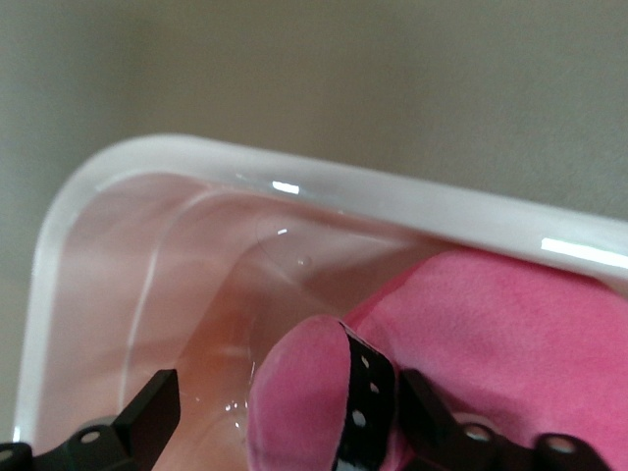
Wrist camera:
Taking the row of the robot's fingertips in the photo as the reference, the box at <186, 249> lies above it.
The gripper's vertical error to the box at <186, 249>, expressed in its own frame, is 48 mm up.
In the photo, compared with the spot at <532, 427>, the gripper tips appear higher.
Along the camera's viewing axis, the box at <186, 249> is 203 mm out.
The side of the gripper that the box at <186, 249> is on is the left.
